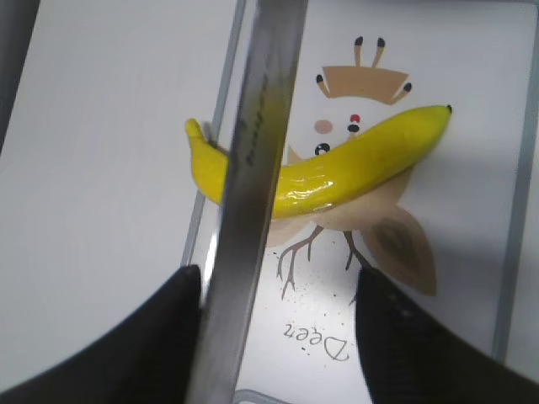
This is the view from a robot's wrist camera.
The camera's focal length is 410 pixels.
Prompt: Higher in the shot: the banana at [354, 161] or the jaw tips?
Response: the banana at [354, 161]

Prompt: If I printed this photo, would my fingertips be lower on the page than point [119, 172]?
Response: yes

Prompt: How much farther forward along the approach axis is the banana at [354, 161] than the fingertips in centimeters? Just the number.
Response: 14.4

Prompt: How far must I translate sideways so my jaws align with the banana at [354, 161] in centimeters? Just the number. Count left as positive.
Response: -4.8

